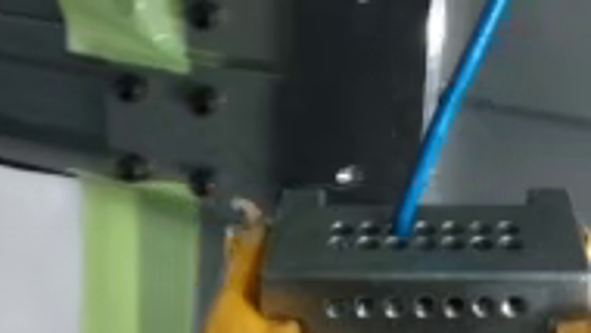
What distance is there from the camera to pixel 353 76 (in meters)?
0.292

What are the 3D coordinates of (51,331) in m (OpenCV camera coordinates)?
(-0.095, 0.065, 0.388)

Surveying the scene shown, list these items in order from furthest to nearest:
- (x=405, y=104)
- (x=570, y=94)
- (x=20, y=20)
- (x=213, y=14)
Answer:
(x=20, y=20) > (x=213, y=14) > (x=405, y=104) > (x=570, y=94)

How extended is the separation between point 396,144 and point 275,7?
0.194 feet

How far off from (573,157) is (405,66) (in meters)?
0.057

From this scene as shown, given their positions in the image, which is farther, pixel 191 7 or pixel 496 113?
pixel 191 7

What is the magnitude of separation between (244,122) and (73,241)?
9.4 cm

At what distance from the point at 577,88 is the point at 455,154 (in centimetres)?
4.4

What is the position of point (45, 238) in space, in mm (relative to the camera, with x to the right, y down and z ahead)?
(-96, 27, 377)

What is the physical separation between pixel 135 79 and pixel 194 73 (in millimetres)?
25

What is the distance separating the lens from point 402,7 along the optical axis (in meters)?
0.277

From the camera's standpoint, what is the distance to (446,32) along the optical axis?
0.278 metres

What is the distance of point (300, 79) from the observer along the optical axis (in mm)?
302

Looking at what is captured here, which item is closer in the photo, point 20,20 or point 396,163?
point 396,163

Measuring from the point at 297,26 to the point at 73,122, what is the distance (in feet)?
0.352

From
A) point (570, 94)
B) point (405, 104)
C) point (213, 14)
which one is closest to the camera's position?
point (570, 94)

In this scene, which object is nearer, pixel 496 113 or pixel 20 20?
pixel 496 113

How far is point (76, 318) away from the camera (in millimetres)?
380

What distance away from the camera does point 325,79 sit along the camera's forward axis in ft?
0.975

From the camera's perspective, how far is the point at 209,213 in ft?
1.105

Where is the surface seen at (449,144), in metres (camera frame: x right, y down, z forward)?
(0.048, -0.007, 0.287)

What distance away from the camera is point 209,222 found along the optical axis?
338 mm

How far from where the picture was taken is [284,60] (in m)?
0.304
